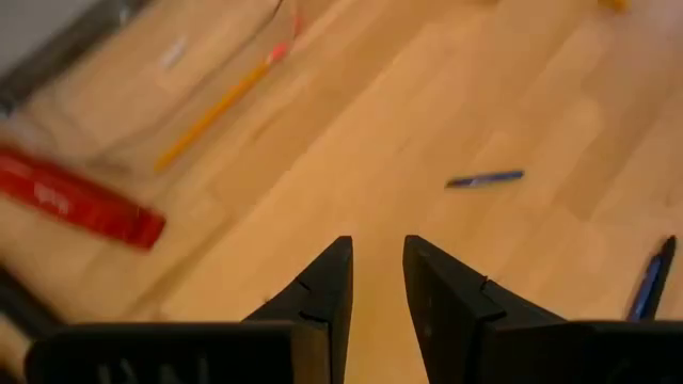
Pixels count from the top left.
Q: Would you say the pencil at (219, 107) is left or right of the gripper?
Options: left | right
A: left
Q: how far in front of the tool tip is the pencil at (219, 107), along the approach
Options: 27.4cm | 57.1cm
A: 27.4cm
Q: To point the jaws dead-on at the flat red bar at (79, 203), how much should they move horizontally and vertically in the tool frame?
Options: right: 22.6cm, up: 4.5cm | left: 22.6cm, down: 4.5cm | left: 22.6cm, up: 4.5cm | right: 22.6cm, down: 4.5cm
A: left: 22.6cm, down: 4.5cm
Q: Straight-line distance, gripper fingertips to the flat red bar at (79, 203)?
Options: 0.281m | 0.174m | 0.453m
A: 0.281m
